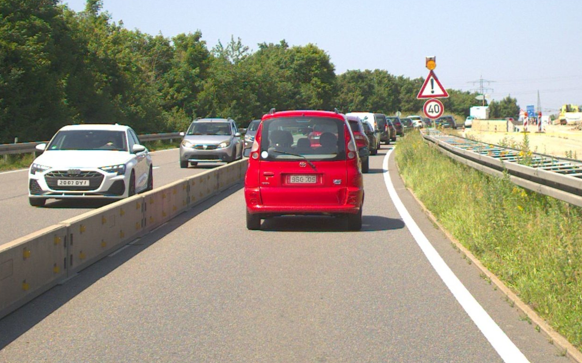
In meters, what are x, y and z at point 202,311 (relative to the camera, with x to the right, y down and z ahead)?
(-0.71, 1.04, 12.94)

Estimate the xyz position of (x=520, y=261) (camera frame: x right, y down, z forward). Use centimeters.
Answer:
(225, 78, 1574)

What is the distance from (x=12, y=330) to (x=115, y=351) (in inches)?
50.1

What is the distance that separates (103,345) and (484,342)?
2600mm

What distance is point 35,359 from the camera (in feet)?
33.7

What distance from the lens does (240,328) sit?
39.7ft

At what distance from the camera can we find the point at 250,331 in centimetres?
1166

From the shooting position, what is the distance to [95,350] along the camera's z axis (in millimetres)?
10701

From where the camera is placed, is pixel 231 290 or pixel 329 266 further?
pixel 329 266

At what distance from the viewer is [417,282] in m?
15.2

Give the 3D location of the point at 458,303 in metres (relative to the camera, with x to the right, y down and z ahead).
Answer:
(1.39, 1.01, 13.40)

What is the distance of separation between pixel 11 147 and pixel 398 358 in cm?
3944

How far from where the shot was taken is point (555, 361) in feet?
33.6

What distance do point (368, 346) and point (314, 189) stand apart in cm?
1057

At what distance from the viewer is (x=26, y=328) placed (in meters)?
11.8

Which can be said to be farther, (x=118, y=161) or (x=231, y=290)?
(x=118, y=161)

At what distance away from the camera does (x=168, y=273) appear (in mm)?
16006

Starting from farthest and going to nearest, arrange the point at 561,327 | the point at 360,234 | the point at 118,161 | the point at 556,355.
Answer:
the point at 118,161 > the point at 360,234 > the point at 561,327 > the point at 556,355

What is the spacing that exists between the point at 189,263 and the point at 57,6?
55272 mm

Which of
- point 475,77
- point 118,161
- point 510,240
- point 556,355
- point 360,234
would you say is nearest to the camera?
point 556,355

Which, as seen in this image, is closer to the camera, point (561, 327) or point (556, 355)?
point (556, 355)

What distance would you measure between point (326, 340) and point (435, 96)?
47.5 metres

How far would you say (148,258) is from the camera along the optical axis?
58.1 feet
